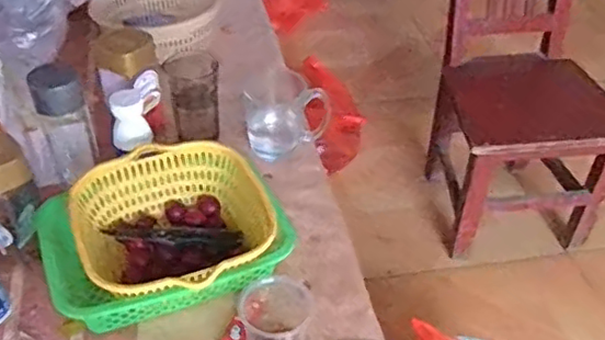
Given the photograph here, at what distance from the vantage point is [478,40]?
129.7 cm

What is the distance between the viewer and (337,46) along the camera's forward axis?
1911 mm

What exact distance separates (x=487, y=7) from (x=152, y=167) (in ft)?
2.648

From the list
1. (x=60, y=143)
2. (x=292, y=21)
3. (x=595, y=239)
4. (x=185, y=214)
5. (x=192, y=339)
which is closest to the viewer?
(x=192, y=339)

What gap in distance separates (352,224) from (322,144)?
0.188 m

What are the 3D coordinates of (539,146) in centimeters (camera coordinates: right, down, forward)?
(39.6, -3.8, 110.4)

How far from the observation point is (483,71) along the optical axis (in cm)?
133.5

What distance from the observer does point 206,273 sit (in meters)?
0.608

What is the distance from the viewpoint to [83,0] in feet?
3.334

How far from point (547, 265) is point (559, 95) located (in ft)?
1.118

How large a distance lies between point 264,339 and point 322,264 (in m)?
0.133

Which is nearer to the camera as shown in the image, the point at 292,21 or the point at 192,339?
the point at 192,339

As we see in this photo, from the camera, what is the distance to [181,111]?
0.846m

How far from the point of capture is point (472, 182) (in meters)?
1.199

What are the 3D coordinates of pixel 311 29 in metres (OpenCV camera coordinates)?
(0.024, -0.414, 1.936)

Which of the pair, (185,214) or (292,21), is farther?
(292,21)

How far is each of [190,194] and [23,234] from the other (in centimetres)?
19.2

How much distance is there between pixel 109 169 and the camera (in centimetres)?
70.9

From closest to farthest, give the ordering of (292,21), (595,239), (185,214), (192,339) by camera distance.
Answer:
1. (192,339)
2. (185,214)
3. (595,239)
4. (292,21)

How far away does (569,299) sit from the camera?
128.3 cm

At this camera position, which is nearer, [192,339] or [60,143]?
[192,339]

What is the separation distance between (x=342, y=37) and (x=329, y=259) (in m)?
1.300

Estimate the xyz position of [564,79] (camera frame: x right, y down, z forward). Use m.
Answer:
(0.518, -0.177, 1.315)
